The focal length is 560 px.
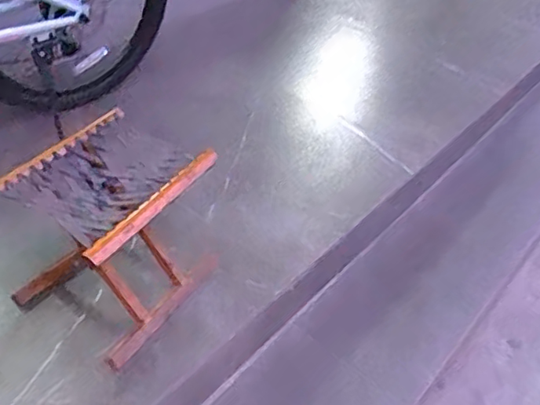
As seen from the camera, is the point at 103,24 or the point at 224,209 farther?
the point at 103,24

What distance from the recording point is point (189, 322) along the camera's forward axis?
40.33 inches

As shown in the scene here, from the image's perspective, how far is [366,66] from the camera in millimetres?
2163

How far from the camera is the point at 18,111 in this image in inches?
52.67

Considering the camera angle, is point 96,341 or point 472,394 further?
point 472,394

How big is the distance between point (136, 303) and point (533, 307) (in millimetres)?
1046

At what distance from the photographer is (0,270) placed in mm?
1216

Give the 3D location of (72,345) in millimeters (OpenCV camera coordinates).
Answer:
(-337, 245, 934)

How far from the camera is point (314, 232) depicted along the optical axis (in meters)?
1.272

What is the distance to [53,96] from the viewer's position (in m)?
1.386

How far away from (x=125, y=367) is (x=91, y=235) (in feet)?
0.883

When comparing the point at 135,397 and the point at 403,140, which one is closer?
the point at 135,397

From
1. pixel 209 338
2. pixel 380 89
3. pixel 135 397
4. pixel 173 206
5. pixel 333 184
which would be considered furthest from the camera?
pixel 380 89

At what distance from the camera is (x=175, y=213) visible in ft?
4.057

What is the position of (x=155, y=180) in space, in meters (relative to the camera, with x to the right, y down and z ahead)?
(-0.192, -0.036, 0.918)

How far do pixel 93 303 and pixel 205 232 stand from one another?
11.55 inches

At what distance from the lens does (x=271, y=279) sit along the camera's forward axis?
1.137 m

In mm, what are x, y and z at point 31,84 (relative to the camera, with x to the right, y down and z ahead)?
(-587, -291, 1340)

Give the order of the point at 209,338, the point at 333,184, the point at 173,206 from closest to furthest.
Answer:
the point at 209,338 < the point at 173,206 < the point at 333,184

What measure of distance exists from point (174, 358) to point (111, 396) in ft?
0.409

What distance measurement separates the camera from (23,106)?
134.2 centimetres

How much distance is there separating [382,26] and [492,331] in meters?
1.394

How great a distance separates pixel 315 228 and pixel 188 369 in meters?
0.458
